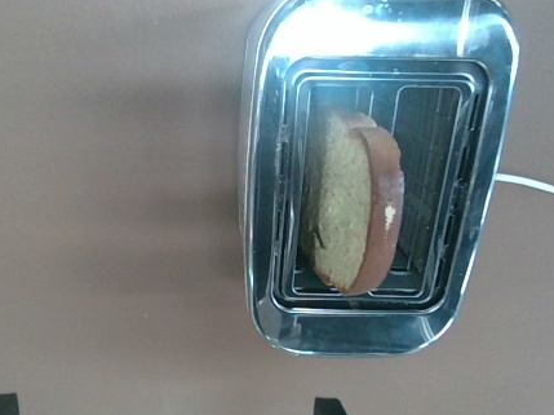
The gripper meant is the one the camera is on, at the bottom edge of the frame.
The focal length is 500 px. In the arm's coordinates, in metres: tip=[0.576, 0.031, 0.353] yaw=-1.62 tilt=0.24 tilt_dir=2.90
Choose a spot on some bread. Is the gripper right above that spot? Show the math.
Bread: at (354, 182)
Where the gripper would land: (206, 163)
Gap right in the image: about 0.090 m
Gap up in the image: about 0.039 m (measured parallel to the ground, though from here the point appears below the landing spot)
Image right, in the arm's axes = (cos(yaw), sin(yaw)) = (cos(-1.62), sin(-1.62)) = (-0.049, -0.999)
Image up, in the arm's axes = (-sin(yaw), cos(yaw)) = (0.999, -0.049)
Move = gap right * image right + gap up * image up = 0.090 * (-0.049, -0.999) + 0.039 * (0.999, -0.049) = (0.035, -0.092) m
Goal = tip + move = (0.576, 0.031) + (0.035, -0.092) = (0.611, -0.061) m
Distance to move = sqrt(0.035^2 + (-0.092)^2) = 0.098 m
Lined up (within 0.02 m)? 0.098 >= 0.02, so no
